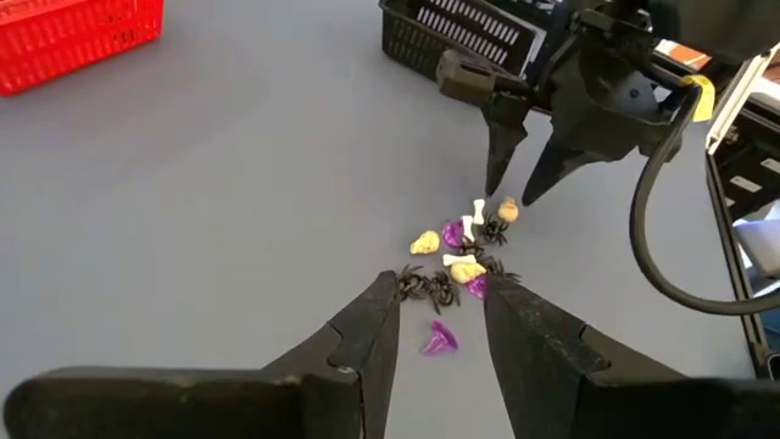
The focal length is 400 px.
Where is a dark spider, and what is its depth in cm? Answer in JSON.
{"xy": [410, 279], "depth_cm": 28.0}
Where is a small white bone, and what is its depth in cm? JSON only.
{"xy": [451, 260], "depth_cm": 29.6}
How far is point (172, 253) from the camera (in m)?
0.244
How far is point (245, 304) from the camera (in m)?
0.240
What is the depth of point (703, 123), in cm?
54.1
